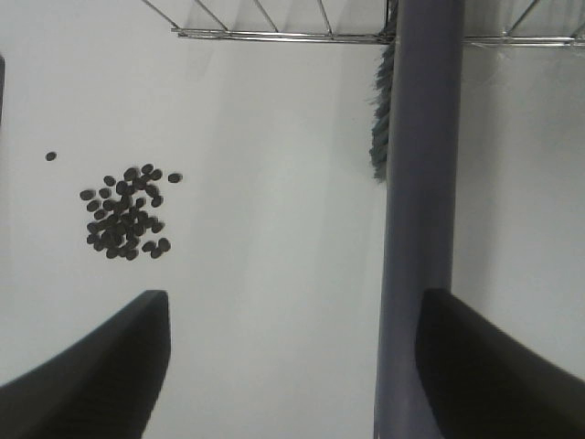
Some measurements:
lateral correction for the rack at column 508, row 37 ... right
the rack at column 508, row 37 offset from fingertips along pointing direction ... 208 mm
